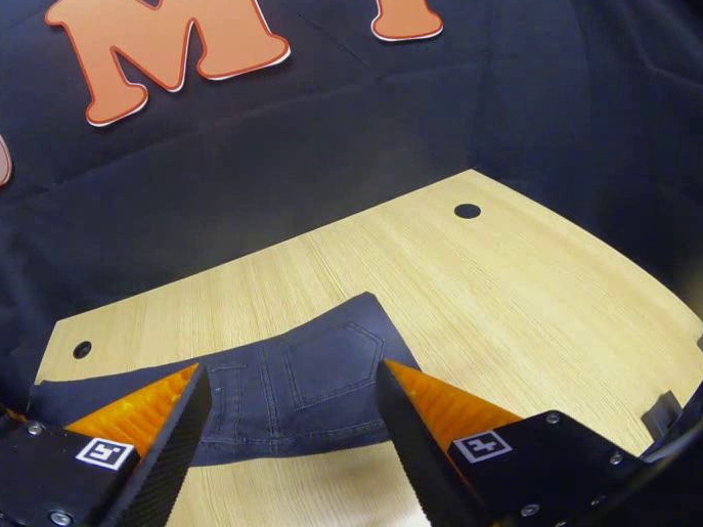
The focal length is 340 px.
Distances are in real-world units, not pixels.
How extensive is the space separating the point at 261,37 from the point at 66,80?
0.338m

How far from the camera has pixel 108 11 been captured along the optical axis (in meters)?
0.239

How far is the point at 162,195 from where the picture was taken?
0.519m

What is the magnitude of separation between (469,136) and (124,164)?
74.1 cm

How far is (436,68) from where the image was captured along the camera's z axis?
1.761 ft

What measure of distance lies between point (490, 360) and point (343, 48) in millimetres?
579

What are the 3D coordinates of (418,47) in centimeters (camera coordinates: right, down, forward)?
(15.3, -44.9, 48.9)

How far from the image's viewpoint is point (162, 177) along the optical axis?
493mm

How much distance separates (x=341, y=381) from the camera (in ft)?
1.189

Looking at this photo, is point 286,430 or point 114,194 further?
point 114,194

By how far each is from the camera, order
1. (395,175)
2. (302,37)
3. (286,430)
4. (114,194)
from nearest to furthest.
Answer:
(286,430)
(302,37)
(114,194)
(395,175)

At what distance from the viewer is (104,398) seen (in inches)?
15.08

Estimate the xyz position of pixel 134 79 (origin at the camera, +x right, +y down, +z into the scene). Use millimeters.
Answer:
(-320, -322, 347)

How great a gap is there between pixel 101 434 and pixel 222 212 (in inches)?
22.72

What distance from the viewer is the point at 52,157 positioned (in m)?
0.374

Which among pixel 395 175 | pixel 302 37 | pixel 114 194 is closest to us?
pixel 302 37

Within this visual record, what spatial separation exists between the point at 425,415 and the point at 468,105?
2.424 ft

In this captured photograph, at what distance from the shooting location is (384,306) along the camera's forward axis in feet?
1.656

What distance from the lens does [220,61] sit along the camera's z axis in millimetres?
384

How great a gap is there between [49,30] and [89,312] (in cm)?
72.7

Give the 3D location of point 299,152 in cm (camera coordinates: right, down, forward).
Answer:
(-9.0, -22.7, 56.2)

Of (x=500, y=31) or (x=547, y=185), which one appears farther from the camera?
(x=547, y=185)

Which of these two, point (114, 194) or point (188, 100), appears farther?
point (114, 194)
